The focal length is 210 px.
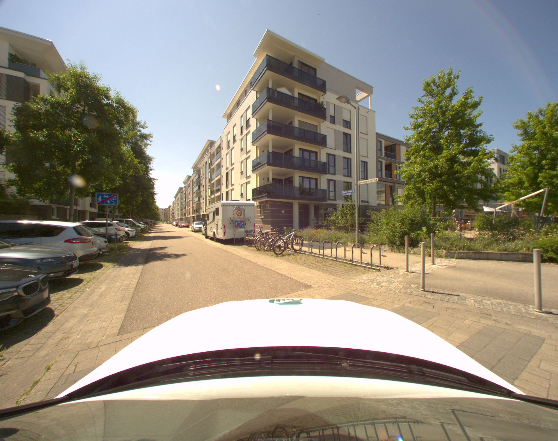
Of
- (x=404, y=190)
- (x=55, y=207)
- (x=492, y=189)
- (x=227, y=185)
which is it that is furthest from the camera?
(x=227, y=185)

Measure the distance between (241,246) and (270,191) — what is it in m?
7.91

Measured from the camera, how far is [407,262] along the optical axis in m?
5.72

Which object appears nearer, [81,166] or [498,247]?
[498,247]

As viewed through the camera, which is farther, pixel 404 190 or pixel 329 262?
pixel 404 190

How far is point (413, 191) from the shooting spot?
1121 cm

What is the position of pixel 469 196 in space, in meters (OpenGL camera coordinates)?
(8.56, 1.03, -9.57)

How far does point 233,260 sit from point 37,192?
1193 centimetres

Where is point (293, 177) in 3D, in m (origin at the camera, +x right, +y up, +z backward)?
(1.09, 4.16, -21.01)

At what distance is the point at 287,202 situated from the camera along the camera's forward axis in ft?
70.2

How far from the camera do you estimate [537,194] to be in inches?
550

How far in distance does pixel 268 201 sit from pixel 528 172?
1825cm

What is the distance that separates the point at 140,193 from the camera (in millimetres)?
22422

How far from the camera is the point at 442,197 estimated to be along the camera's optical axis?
11.1m

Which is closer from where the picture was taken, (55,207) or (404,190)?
(404,190)

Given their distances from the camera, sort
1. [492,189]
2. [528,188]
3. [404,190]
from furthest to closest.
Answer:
1. [528,188]
2. [404,190]
3. [492,189]

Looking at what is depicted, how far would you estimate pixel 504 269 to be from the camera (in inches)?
215

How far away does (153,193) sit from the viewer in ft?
73.2

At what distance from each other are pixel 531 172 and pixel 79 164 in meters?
26.6

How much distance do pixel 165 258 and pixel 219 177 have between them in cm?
2936

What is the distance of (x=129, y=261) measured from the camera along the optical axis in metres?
8.44

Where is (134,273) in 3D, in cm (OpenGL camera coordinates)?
(-450, -163, -635)

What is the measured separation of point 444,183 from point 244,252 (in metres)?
10.1
